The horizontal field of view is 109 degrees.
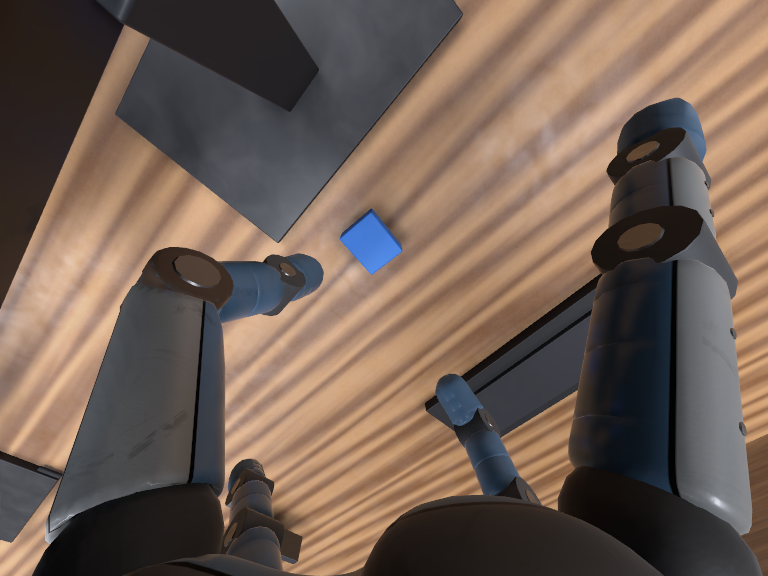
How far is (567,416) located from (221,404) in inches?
24.06

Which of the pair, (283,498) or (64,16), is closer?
(64,16)

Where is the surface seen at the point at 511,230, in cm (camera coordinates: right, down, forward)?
(16.4, -7.4, 35.4)

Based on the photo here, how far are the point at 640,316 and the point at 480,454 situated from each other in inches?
5.00

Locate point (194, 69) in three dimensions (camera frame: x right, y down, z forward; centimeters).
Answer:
(-18.4, -21.3, 26.9)

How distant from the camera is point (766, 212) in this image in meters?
0.351

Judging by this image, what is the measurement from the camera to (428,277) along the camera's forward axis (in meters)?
0.380

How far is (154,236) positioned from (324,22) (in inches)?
12.22

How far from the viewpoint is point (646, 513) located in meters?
0.039

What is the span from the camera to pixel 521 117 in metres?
0.302

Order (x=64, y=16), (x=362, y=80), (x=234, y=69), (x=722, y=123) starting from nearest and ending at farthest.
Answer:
(x=64, y=16), (x=234, y=69), (x=362, y=80), (x=722, y=123)

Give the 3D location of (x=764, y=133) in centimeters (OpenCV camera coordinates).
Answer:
(43.1, -17.5, 31.3)

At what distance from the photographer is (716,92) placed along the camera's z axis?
295 millimetres

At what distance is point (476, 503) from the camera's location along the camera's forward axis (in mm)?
32

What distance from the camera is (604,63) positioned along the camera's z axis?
283 mm

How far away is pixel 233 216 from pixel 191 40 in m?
0.237

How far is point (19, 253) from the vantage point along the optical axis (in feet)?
0.482

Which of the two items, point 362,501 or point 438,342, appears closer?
point 438,342

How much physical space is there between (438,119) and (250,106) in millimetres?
197

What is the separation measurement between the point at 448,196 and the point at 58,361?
63.1 centimetres

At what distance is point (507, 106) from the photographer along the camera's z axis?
0.297m

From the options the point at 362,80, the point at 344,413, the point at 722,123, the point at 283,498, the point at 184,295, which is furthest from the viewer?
the point at 283,498
